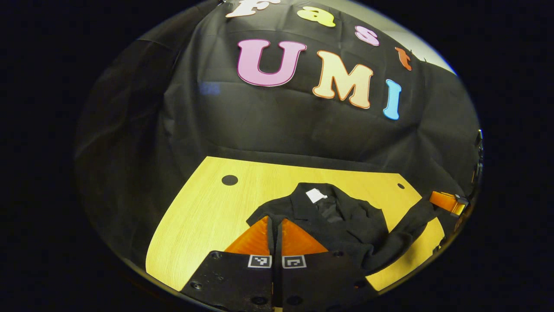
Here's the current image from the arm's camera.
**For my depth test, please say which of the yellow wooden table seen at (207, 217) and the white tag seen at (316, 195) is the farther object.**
The more distant is the white tag.

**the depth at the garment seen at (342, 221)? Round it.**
About 30 cm.

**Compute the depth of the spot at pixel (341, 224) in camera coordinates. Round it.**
Around 29 cm.

